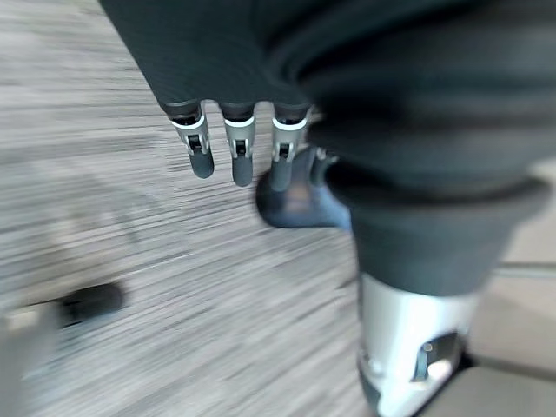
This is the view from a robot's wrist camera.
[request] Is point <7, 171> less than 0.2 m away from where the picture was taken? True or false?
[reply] False
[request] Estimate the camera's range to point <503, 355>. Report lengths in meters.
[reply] 0.946 m
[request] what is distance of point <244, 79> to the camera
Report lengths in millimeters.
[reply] 80 mm
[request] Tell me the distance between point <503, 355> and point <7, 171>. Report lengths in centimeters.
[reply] 140.7 cm
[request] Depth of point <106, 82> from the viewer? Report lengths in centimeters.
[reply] 47.3 cm
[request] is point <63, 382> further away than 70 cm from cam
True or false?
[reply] False
